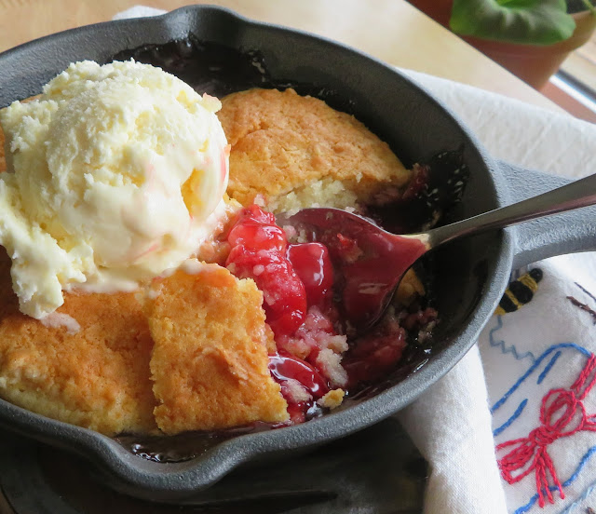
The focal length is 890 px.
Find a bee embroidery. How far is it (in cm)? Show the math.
Position in the image: (520, 291)
Endpoints: (498, 314), (541, 270)
Size in the image = √((541 - 498)² + (314 - 270)²) = 62 px
Physical size ≈ 2.0 cm
Distance from the camera = focal length · physical size / size in the image = 890 · 2.0 / 62 = 28.7 cm
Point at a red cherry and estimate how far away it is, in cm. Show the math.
Position in the image: (314, 272)
Endpoints: (304, 243), (326, 308)
Size in the image = √((326 - 304)² + (308 - 243)²) = 69 px
Physical size ≈ 2.0 cm
Distance from the camera = focal length · physical size / size in the image = 890 · 2.0 / 69 = 25.8 cm
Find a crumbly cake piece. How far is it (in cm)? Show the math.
Position in the image: (302, 152)
Endpoints: (223, 129), (406, 182)
Size in the image = √((406 - 223)² + (182 - 129)²) = 191 px
Physical size ≈ 6.0 cm
Distance from the camera = focal length · physical size / size in the image = 890 · 6.0 / 191 = 28.0 cm
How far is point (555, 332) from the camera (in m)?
0.279
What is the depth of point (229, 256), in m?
0.251
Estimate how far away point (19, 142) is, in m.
0.232
